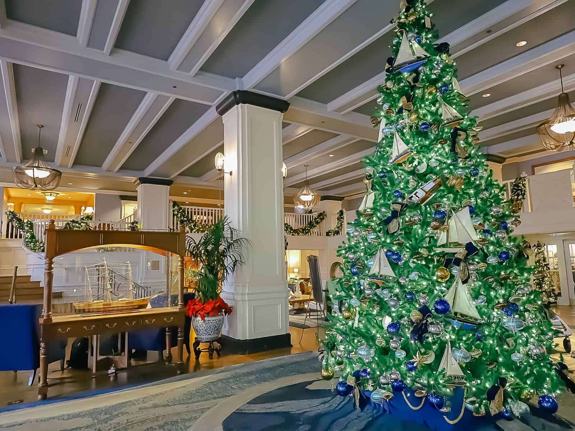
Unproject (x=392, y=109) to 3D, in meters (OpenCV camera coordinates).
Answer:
(0.76, -0.76, 2.74)

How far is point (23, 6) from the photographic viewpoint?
13.4 ft

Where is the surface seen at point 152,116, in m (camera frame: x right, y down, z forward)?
(-2.37, -1.74, 6.81)

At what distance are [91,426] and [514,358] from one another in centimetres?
288

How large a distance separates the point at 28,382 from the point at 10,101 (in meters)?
4.44

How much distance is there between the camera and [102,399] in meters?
3.40

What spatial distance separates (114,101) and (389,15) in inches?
184

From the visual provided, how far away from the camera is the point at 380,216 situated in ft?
8.40

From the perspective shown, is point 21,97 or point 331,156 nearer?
point 21,97

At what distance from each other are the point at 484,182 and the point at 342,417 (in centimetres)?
186

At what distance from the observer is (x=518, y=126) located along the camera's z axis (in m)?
7.45

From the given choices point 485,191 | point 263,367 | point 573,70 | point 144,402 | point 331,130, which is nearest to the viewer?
point 485,191

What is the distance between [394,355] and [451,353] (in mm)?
372

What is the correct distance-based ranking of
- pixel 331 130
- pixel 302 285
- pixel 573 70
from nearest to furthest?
1. pixel 573 70
2. pixel 331 130
3. pixel 302 285

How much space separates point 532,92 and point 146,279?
9715mm

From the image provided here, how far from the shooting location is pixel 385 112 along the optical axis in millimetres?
2769

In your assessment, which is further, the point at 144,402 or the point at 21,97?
the point at 21,97

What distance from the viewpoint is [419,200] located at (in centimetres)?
243

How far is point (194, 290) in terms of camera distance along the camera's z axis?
17.9 feet

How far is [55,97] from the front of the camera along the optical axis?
20.7 ft

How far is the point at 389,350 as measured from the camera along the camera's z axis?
2467mm

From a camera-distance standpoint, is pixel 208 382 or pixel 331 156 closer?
pixel 208 382

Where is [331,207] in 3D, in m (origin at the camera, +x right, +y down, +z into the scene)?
(1.70, -0.32, 14.58)
